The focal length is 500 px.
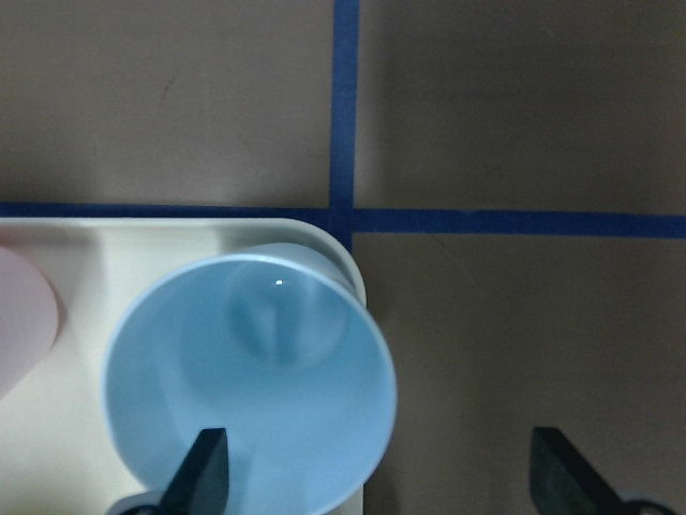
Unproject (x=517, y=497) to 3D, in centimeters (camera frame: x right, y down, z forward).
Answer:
(8.0, 11.1, 23.1)

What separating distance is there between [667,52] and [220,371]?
0.21 meters

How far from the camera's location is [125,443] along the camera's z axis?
13.5cm

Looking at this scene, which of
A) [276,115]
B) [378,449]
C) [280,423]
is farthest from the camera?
[276,115]

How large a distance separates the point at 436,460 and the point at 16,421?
0.19 m

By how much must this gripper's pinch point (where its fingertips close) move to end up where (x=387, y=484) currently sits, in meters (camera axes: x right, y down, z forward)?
(0.007, 0.046, 0.070)

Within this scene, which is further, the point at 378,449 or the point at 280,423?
the point at 280,423

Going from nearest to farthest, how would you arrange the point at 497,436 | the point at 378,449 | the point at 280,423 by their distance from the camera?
the point at 378,449, the point at 280,423, the point at 497,436

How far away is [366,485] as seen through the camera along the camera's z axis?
0.755 feet

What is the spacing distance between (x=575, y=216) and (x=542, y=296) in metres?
0.04

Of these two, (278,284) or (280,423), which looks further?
(278,284)

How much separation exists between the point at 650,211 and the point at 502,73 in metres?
0.09

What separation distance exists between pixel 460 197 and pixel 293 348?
0.311 ft

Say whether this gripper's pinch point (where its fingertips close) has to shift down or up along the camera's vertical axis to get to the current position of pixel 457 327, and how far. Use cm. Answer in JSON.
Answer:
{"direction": "up", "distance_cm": 2.8}

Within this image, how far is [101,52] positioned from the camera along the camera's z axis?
0.635 ft

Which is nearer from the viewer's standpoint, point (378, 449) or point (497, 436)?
point (378, 449)

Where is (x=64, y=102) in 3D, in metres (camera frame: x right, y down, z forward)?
(-0.111, -0.062, 0.197)

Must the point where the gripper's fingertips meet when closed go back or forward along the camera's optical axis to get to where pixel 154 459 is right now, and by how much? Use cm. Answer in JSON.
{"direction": "back", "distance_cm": 2.0}

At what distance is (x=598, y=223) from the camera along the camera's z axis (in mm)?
207

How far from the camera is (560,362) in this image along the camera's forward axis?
21.9 cm

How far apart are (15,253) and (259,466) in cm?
13.4

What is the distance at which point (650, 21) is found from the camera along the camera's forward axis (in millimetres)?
192

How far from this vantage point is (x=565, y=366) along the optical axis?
8.63 inches

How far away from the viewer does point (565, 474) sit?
12.3cm

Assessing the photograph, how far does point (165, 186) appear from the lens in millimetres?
204

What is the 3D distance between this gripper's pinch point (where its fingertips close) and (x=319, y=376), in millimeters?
48

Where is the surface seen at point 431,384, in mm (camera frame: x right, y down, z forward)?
(38, 55, 220)
